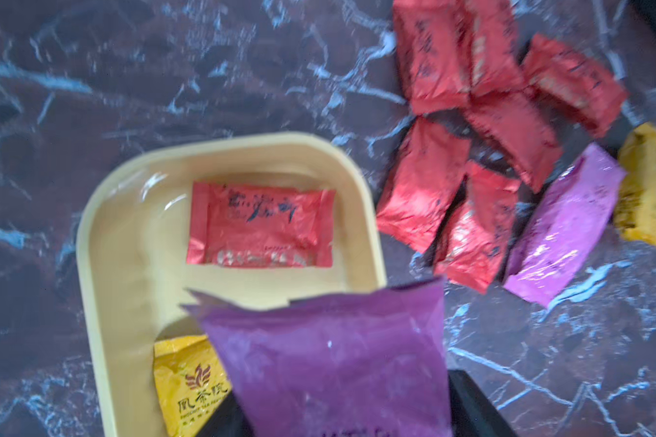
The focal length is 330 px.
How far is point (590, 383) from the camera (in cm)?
32.8
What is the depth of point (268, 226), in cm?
22.6
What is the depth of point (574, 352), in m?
0.33
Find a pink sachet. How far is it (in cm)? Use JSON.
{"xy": [570, 218], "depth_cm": 28.7}
